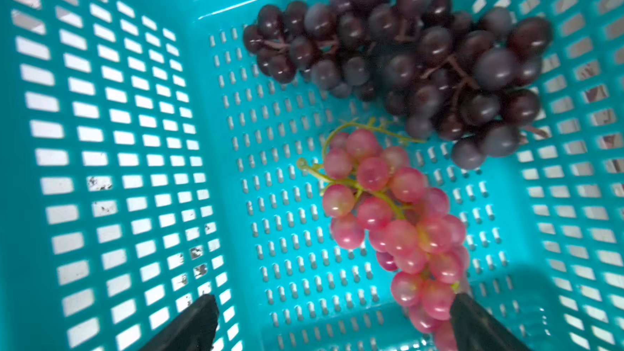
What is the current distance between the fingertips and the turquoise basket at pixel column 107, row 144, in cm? I estimate 12.7 cm.
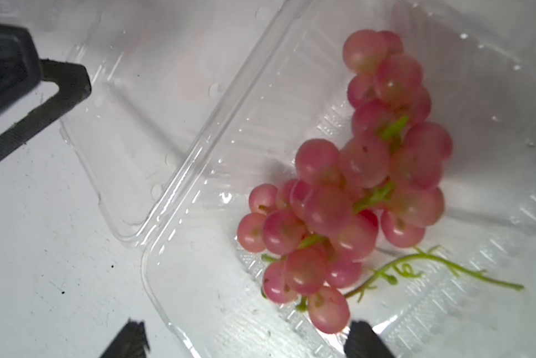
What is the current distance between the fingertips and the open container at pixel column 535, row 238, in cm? I estimate 13.0 cm.
